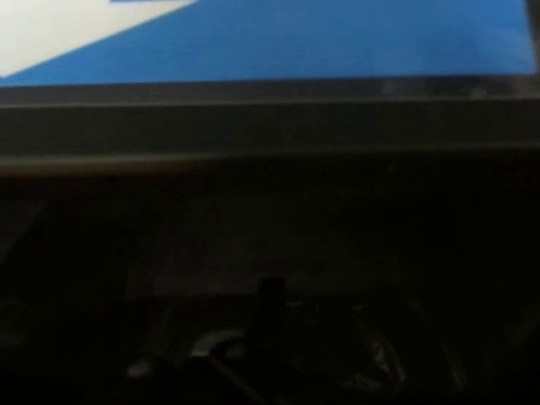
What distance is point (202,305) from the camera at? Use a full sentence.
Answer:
From the look of it, point (202,305) is 20.7 inches from the camera.
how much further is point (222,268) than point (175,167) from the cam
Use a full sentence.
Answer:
Relative to the camera, point (222,268) is deeper than point (175,167) by 15.2 inches.
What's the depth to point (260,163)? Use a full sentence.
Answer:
The depth at point (260,163) is 5.3 inches.
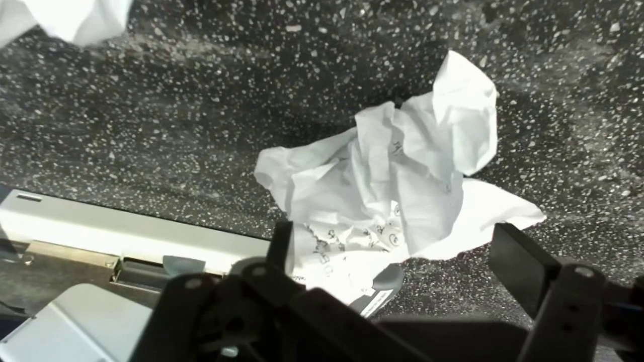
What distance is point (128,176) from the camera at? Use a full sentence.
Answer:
From the look of it, point (128,176) is 9.6 inches from the camera.
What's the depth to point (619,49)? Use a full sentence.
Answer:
The depth at point (619,49) is 6.5 inches.
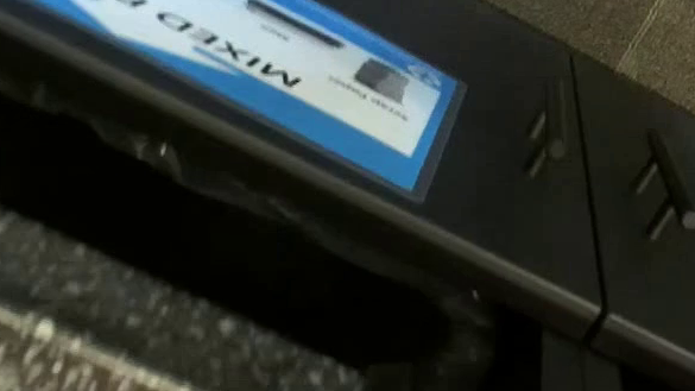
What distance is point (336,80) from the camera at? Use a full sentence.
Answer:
From the look of it, point (336,80) is 18.2 inches from the camera.
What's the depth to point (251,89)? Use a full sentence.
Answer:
The depth at point (251,89) is 15.9 inches.
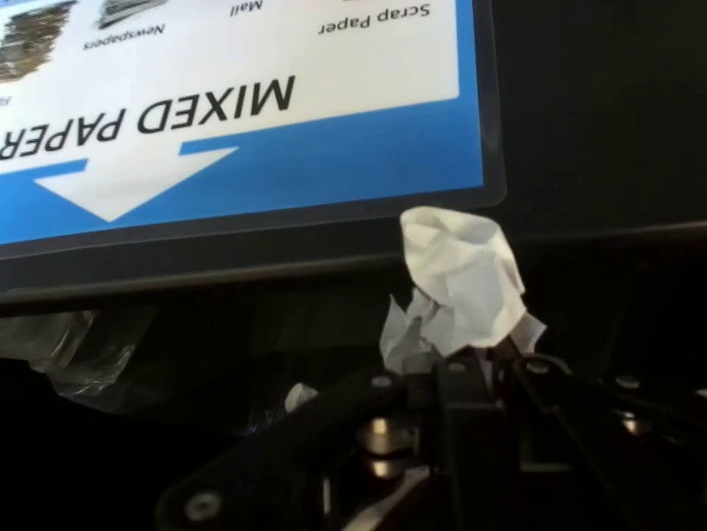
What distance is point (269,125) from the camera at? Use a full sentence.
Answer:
From the look of it, point (269,125) is 8.2 inches from the camera.
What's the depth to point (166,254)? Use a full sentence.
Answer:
The depth at point (166,254) is 7.7 inches.
